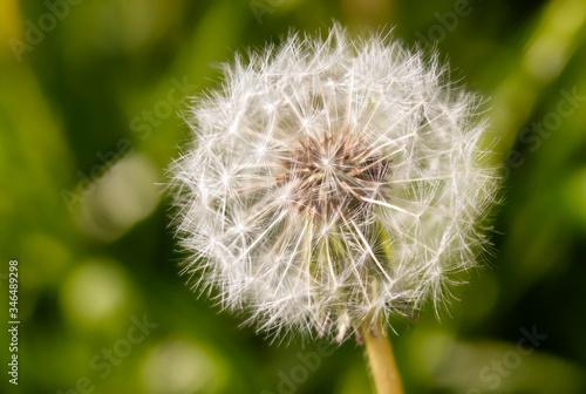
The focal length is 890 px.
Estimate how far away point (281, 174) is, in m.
0.12
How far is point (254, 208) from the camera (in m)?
0.12
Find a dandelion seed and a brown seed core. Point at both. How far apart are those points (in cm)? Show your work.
Dandelion seed: at (332, 185), depth ≈ 11.6 cm
Brown seed core: at (333, 175), depth ≈ 11.7 cm
Difference in the image plane ≈ 0.1 cm
Depth difference = 11.7 - 11.6 = 0.1 cm
Total distance = sqrt(difference in the image plane^2 + depth difference^2) = sqrt(0.1^2 + 0.1^2) = 0.1 cm
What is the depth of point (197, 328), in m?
0.15
